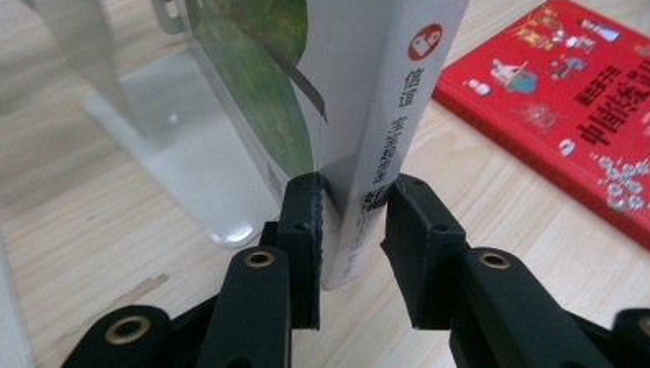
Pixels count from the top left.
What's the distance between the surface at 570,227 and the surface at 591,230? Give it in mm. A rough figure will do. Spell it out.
eleven millimetres
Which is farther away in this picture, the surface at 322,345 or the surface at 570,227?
the surface at 570,227
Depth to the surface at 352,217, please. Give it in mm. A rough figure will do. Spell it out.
ninety-five millimetres
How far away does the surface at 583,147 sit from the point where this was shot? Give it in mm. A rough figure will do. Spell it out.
one hundred ninety-six millimetres
